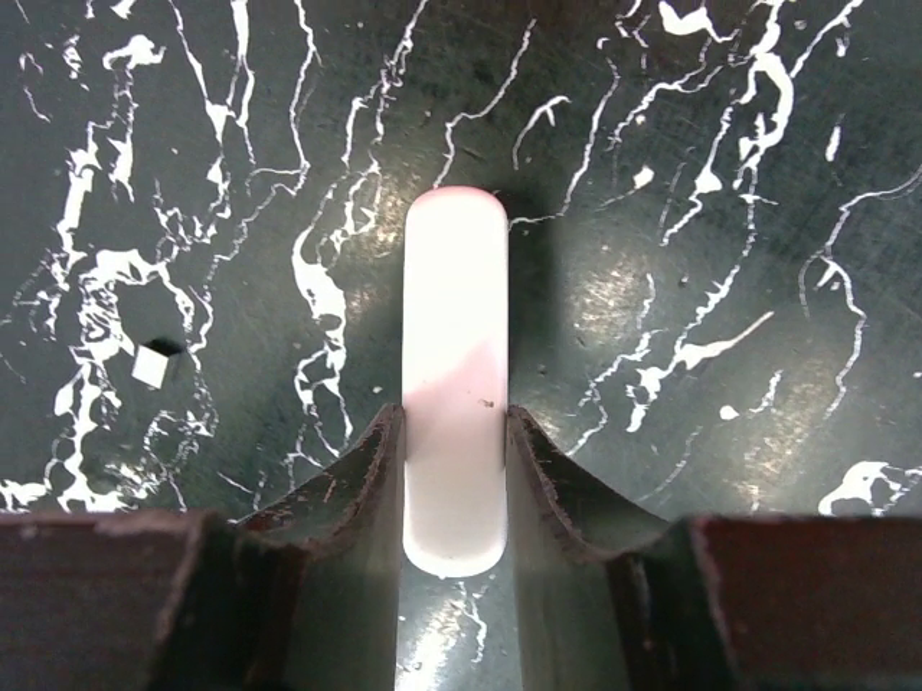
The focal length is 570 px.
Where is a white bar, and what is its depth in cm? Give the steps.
Position in the image: (455, 265)
Opposite edges: (455, 187), (455, 576)
Size in the image = 576 - 187 = 389 px
Actual size ≈ 10.5 cm
Distance from the camera = focal length × actual size / size in the image = 570 × 10.5 / 389 = 15.4 cm
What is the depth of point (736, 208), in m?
0.188
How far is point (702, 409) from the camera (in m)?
0.207
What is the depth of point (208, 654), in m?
0.037
